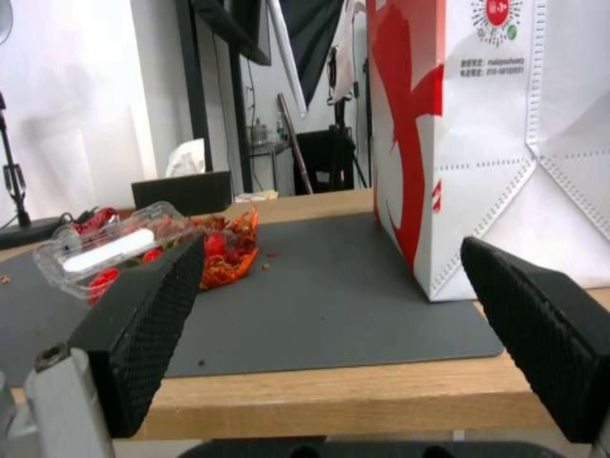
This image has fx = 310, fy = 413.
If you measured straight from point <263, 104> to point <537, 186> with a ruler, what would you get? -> 2.691 metres
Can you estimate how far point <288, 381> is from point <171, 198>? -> 0.664 metres
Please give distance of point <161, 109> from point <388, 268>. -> 0.821 metres
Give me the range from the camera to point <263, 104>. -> 2.762 metres
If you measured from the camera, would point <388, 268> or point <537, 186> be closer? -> Point <537, 186>
